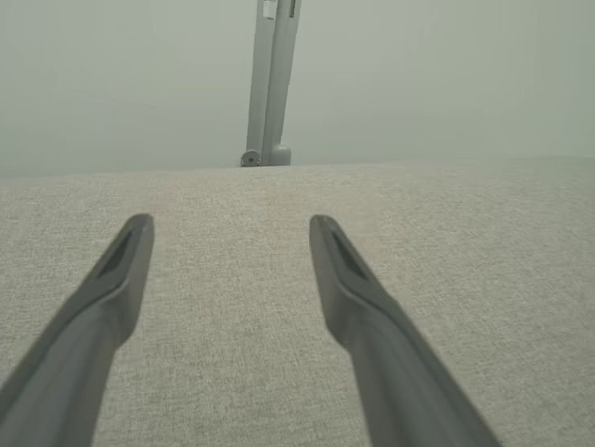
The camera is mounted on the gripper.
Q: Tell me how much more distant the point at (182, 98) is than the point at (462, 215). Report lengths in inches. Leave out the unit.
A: 8.7
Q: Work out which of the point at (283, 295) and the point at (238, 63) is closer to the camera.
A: point at (283, 295)
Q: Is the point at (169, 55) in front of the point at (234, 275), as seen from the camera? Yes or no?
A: no
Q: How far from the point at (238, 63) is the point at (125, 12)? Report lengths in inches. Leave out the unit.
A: 7.0
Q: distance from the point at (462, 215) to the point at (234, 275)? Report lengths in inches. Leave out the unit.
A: 8.2
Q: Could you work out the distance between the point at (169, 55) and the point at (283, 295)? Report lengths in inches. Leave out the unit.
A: 17.5
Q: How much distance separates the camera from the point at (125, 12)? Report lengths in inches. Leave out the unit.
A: 19.0
